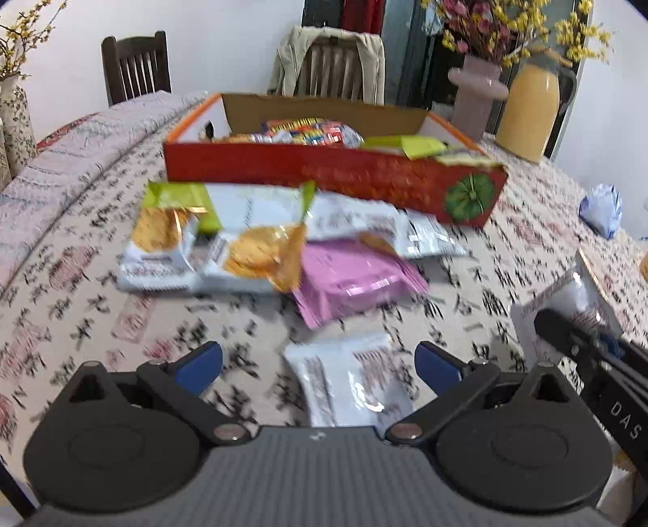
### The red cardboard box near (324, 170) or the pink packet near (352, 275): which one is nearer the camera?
pink packet

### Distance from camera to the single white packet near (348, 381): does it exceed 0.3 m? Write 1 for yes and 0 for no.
0

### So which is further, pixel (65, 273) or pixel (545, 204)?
pixel (545, 204)

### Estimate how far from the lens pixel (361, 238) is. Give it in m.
0.217

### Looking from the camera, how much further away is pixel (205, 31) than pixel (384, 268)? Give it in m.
1.068

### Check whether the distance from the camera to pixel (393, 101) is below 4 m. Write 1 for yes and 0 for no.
1

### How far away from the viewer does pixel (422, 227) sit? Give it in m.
0.236

